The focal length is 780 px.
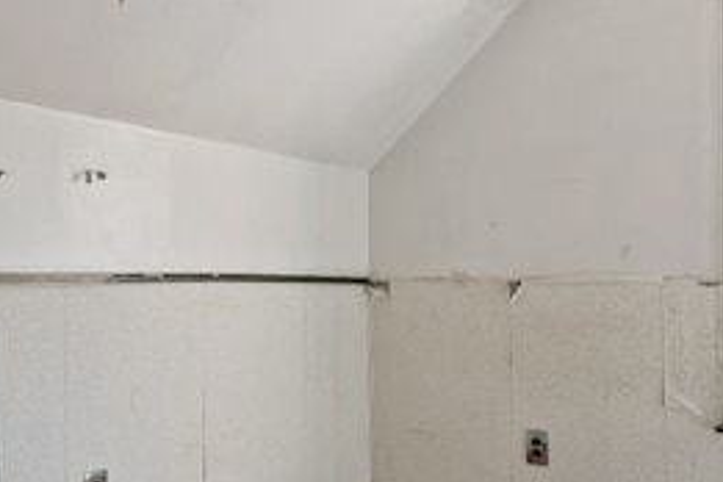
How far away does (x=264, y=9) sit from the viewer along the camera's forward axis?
2.29 meters

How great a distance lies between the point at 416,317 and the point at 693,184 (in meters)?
1.10

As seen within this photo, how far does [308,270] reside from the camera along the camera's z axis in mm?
3001

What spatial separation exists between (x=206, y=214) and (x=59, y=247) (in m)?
0.60

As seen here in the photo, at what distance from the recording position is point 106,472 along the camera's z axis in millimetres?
2162

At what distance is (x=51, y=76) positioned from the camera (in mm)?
2014

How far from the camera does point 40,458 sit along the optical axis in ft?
6.50

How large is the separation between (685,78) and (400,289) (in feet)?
4.12

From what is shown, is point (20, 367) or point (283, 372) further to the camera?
point (283, 372)

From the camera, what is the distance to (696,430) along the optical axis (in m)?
2.56

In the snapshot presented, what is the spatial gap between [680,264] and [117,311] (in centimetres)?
178

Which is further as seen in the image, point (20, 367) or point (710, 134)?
point (710, 134)

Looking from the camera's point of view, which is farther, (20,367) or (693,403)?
(693,403)

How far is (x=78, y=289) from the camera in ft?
6.97

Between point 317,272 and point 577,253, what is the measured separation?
0.95 m

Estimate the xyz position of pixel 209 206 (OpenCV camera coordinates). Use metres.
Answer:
(-0.52, -0.11, 2.60)

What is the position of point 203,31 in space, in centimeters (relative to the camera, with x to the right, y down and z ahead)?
(-46, -58, 221)

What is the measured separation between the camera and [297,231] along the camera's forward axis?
297 cm

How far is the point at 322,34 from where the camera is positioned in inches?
99.3

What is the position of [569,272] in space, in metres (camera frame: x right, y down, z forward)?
(0.71, 0.12, 2.81)

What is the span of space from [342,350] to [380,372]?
0.72 ft
